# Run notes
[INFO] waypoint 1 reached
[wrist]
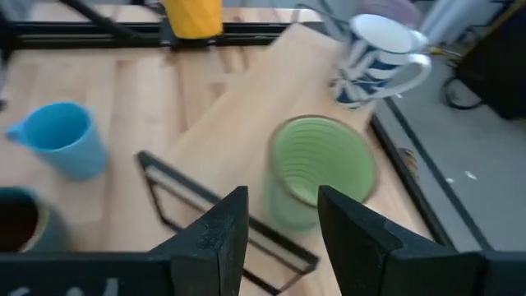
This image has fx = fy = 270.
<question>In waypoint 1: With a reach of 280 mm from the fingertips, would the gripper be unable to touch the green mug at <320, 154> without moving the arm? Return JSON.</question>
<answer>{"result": false}</answer>
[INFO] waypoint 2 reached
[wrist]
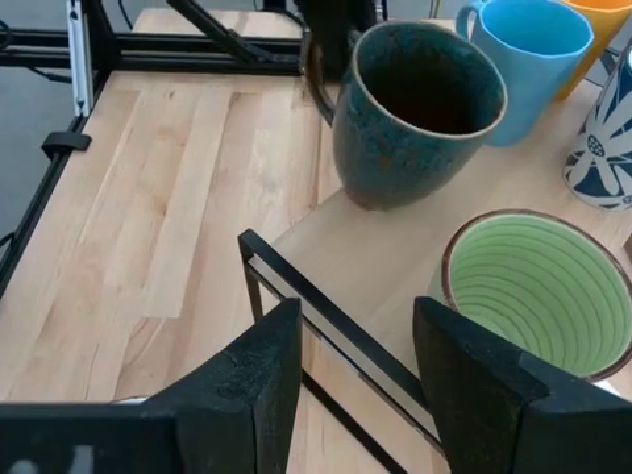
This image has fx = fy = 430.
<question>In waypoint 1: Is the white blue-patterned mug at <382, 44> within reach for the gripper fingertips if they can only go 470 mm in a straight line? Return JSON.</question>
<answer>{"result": true}</answer>
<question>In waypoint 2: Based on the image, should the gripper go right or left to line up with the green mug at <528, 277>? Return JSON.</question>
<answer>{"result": "right"}</answer>
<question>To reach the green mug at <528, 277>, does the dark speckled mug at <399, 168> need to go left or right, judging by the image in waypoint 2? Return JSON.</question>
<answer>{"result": "right"}</answer>
